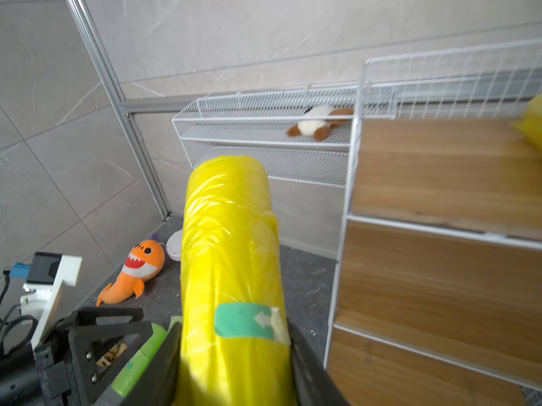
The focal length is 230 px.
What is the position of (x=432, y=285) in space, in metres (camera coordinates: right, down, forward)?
(0.206, 0.100, 0.330)

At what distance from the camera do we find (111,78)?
649 mm

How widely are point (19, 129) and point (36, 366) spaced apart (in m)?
0.604

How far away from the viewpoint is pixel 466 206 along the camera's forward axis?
0.644 ft

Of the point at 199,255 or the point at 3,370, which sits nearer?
the point at 199,255

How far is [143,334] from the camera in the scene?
0.244 m

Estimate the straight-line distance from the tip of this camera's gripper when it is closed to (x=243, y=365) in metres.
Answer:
0.029

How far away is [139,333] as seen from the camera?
0.241m

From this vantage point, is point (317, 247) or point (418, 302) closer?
point (418, 302)

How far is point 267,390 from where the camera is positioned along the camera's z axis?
6.6 centimetres

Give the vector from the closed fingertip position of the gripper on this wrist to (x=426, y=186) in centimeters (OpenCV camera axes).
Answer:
(14.6, -6.4, 12.5)

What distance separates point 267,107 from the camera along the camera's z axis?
1.671 feet

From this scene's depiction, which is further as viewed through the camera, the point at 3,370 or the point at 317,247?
the point at 317,247

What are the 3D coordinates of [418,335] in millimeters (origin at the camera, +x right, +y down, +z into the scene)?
(164, 140, 285)

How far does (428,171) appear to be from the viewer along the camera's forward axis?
23.8 centimetres

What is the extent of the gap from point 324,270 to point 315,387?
2.032ft

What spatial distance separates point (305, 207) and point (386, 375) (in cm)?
36.3

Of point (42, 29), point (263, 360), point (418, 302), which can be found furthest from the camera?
point (42, 29)

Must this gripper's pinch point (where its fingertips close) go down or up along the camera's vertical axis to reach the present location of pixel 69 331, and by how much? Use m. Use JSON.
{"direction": "down", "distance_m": 0.068}

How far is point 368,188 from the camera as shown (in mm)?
223

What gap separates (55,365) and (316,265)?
0.586m

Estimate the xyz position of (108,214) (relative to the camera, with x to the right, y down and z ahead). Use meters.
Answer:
(-0.572, 0.036, 0.725)

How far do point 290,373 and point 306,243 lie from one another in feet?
2.123

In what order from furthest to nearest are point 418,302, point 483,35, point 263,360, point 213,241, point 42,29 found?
point 42,29 > point 483,35 > point 418,302 > point 213,241 > point 263,360

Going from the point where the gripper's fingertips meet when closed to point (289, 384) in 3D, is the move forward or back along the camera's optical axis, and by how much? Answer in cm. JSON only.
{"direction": "back", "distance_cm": 2.2}

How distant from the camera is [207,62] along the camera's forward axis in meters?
0.524

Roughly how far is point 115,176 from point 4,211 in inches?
11.76
